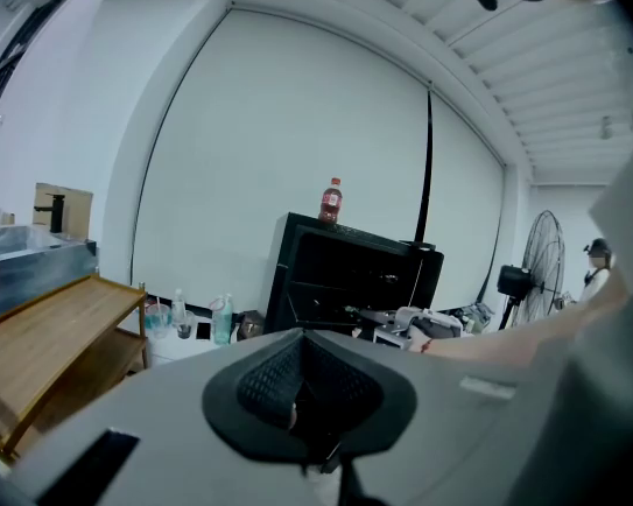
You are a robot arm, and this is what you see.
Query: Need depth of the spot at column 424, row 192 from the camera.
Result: 1.176 metres, roughly.
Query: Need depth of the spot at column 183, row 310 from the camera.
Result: 0.716 metres, roughly.
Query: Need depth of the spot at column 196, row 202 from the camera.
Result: 0.726 metres, roughly.
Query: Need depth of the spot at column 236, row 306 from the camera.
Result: 0.856 metres, roughly.
